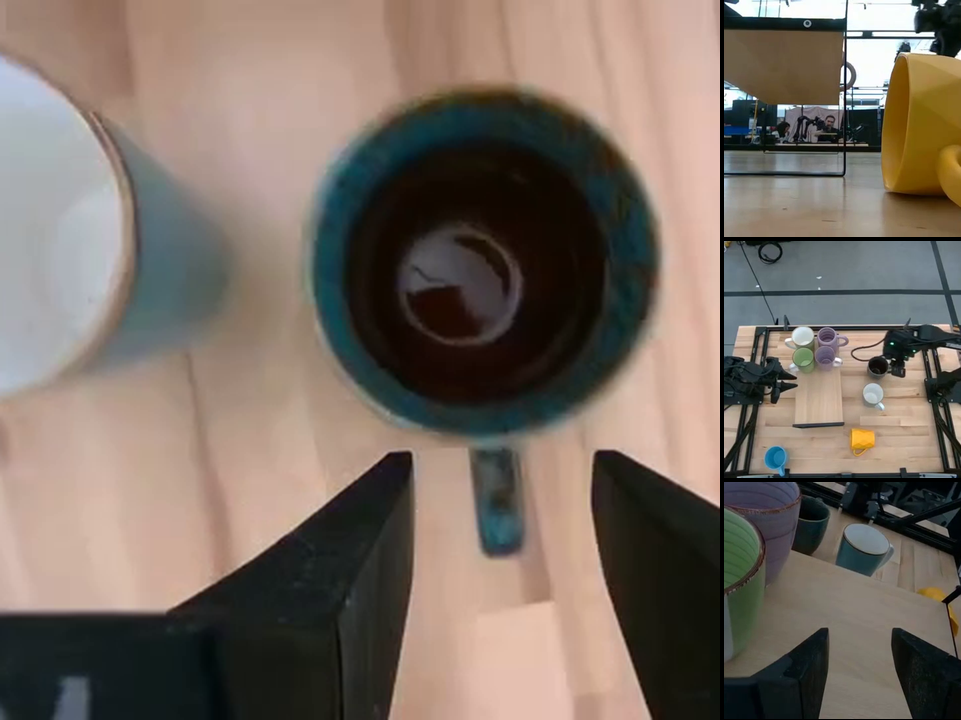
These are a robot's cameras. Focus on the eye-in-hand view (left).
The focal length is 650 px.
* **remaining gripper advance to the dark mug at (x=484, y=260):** 18.8 cm
